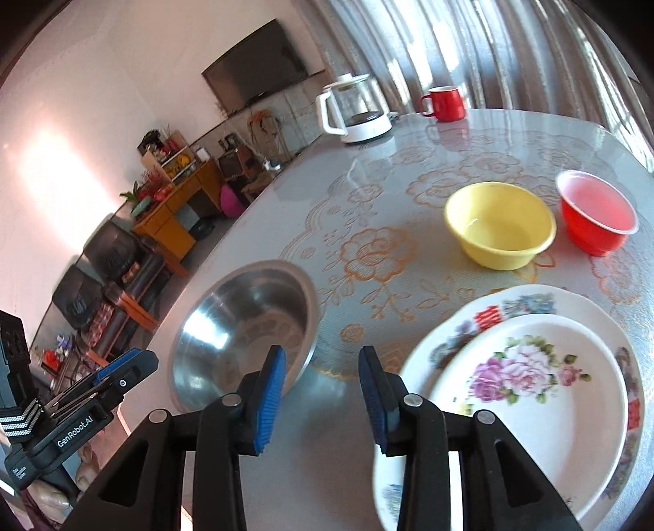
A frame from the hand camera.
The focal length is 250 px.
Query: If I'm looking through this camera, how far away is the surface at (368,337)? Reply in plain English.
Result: Roughly 0.22 m.
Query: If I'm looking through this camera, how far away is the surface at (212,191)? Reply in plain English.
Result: Roughly 2.57 m.
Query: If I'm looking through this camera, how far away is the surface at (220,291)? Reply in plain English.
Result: Roughly 0.27 m.
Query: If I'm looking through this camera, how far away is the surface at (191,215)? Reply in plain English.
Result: Roughly 2.79 m.
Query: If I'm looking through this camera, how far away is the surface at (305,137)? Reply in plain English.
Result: Roughly 1.94 m.
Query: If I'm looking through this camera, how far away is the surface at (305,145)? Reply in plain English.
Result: Roughly 2.01 m.
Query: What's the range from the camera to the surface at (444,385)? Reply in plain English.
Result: It's roughly 0.13 m from the lens.
